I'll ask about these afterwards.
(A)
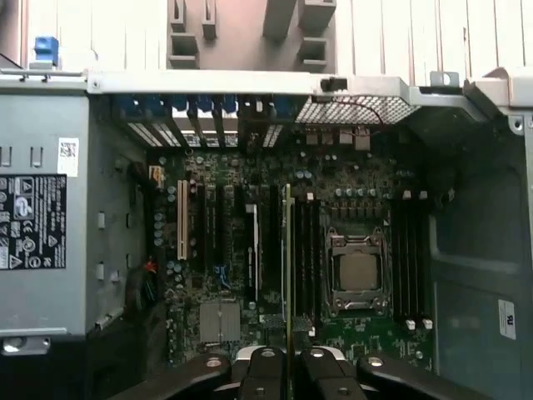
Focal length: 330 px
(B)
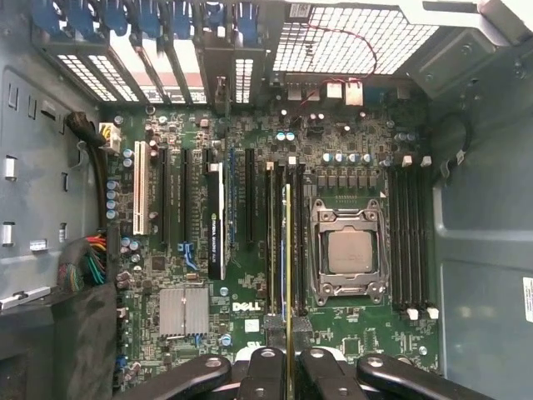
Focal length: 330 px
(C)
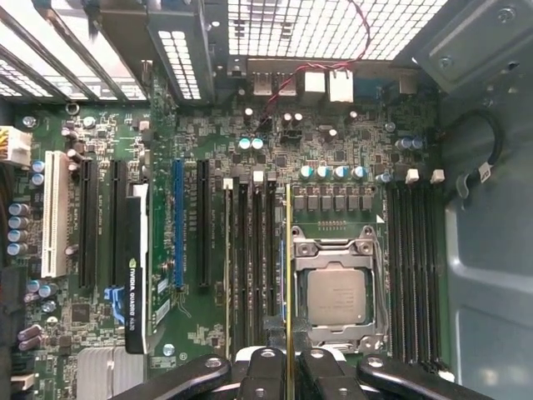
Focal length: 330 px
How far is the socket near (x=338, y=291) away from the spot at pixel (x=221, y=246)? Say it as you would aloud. Nine centimetres
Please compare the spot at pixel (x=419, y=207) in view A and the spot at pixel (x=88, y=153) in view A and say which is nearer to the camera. The spot at pixel (x=88, y=153) in view A
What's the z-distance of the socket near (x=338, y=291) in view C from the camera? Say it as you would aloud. Twenty-four centimetres
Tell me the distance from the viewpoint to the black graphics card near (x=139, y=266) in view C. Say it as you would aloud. Seventeen centimetres
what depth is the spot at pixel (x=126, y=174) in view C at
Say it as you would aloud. Twenty-four centimetres
